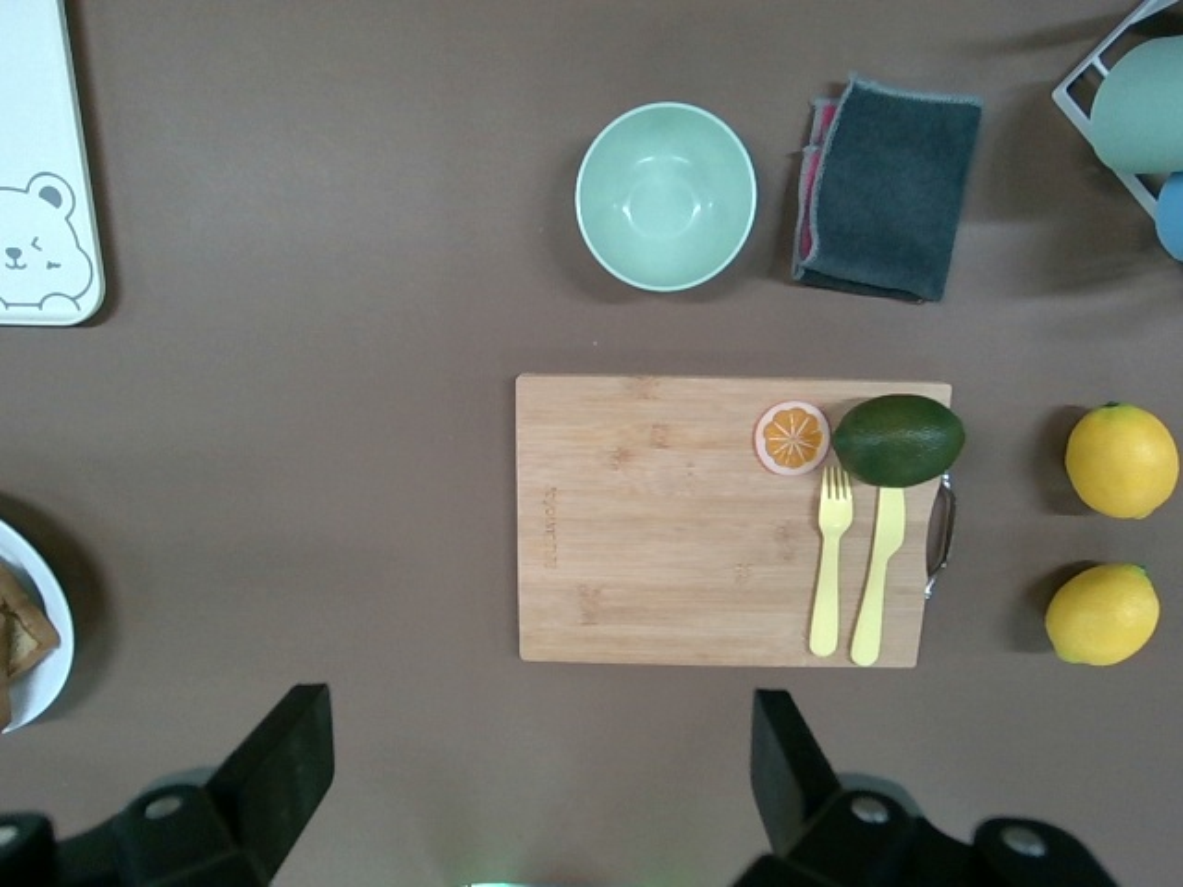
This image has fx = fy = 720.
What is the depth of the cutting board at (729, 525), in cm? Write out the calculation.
Physical size ≈ 23.8 cm
Edge pixels: (726, 666), (733, 380)
Apparent size = sqrt((733 - 726)^2 + (666 - 380)^2) = 286 px
Depth = focal length * physical size / apparent size = 720 * 23.8 / 286 = 59.9 cm
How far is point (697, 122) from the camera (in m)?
0.472
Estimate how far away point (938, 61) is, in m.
0.497
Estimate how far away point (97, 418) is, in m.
0.571
